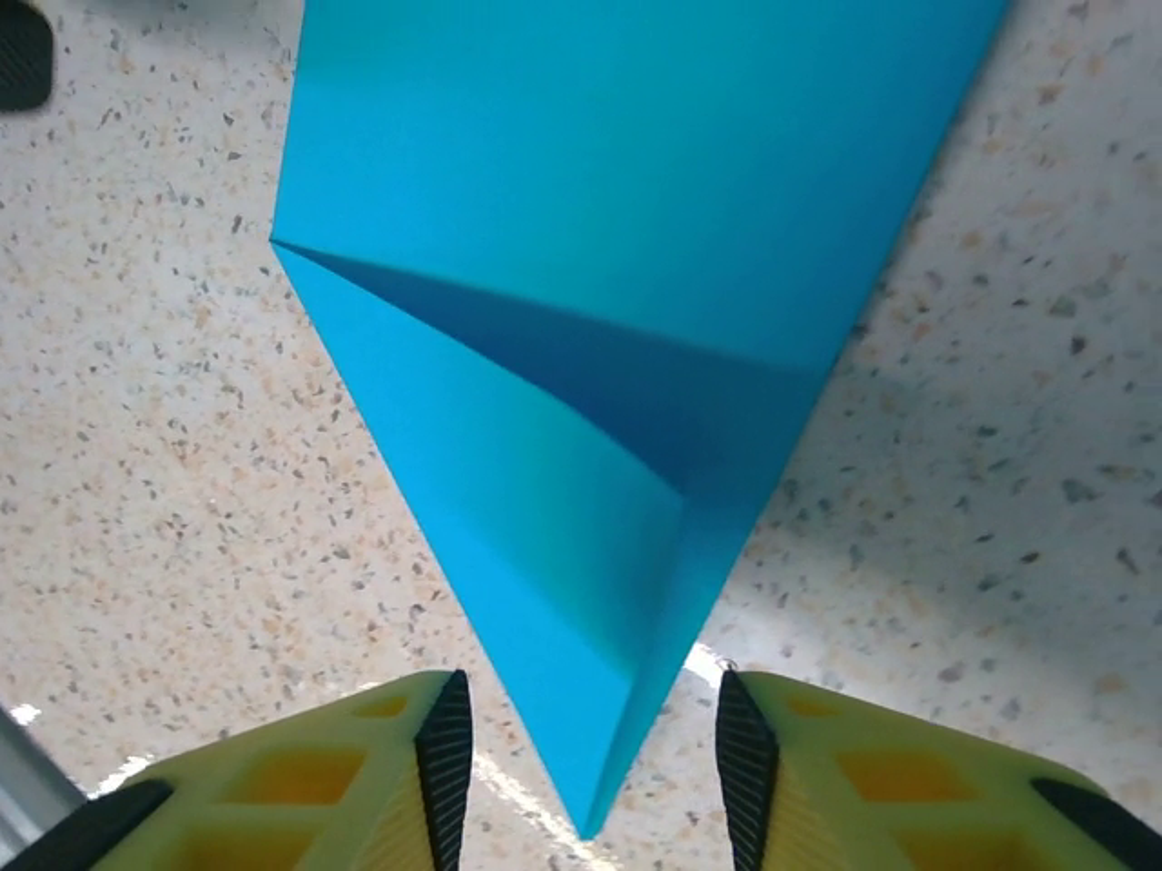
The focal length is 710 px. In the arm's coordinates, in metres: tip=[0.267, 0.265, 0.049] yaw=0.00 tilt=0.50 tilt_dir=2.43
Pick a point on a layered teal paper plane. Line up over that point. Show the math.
Layered teal paper plane: at (583, 234)
Where the gripper would land: (668, 614)
Error right in the picture: about -0.015 m
Error up in the picture: about 0.066 m
Picture right, in the arm's axes = (cos(yaw), sin(yaw)) = (cos(0.00), sin(0.00)) = (1.000, 0.000)
Picture up, in the arm's axes = (-sin(yaw), cos(yaw)) = (0.000, 1.000)
Move = error right * picture right + error up * picture up = -0.015 * (1.000, 0.000) + 0.066 * (0.000, 1.000) = (-0.015, 0.066) m
New position = tip + move = (0.267, 0.265) + (-0.015, 0.066) = (0.252, 0.331) m
Distance to move = sqrt((-0.015)^2 + 0.066^2) = 0.068 m
Lined up before the move (within 0.02 m)? 0.068 >= 0.02, so no
